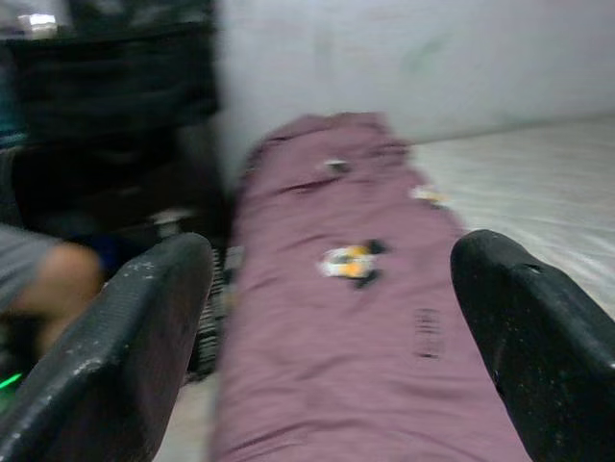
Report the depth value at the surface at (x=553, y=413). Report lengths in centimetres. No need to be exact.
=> Somewhere near 6 centimetres.
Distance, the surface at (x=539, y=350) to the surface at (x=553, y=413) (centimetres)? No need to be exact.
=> Around 1 centimetre.
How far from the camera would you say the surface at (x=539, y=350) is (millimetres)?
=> Estimated at 66 millimetres.
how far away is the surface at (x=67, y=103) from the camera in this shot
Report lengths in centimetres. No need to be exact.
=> Close to 87 centimetres.
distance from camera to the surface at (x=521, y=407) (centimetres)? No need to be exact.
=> Around 7 centimetres.
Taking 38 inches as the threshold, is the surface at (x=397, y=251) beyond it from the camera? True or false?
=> false
